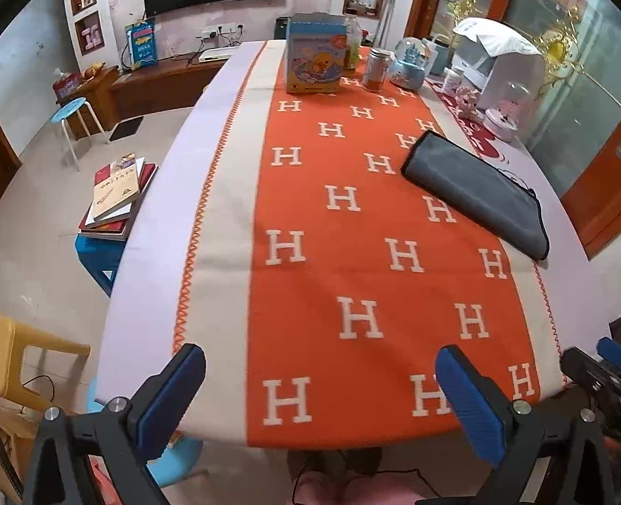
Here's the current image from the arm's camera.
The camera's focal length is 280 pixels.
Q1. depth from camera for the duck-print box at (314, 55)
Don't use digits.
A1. forty-seven centimetres

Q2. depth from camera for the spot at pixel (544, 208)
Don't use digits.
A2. forty-four centimetres

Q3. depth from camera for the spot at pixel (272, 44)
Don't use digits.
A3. seventy-seven centimetres

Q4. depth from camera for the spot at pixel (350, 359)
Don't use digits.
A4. twenty-six centimetres

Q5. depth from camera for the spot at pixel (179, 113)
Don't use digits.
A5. one hundred seventy-eight centimetres

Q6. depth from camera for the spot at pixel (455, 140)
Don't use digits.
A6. fifty-one centimetres

